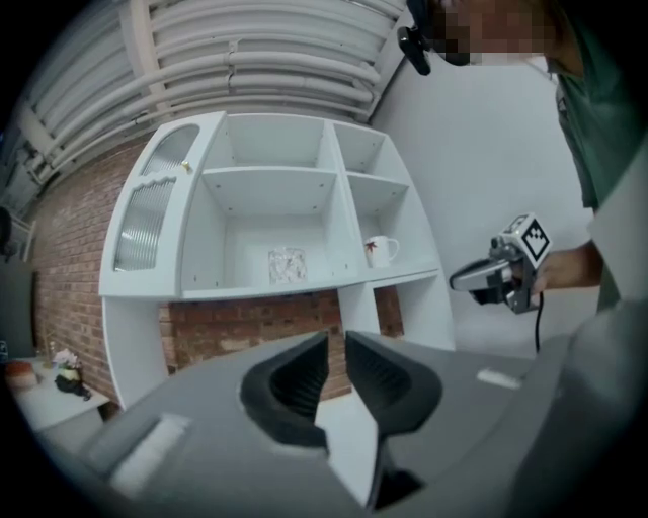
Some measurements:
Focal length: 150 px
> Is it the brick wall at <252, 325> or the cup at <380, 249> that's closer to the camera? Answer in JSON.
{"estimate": "cup"}
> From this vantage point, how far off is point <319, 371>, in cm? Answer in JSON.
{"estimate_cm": 9.3}
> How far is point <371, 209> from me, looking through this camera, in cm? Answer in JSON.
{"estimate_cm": 65.2}
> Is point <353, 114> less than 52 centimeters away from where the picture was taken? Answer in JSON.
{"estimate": false}
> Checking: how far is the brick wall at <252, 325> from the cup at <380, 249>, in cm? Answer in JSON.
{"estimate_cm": 53.5}
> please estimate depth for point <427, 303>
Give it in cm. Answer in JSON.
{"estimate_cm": 47.1}
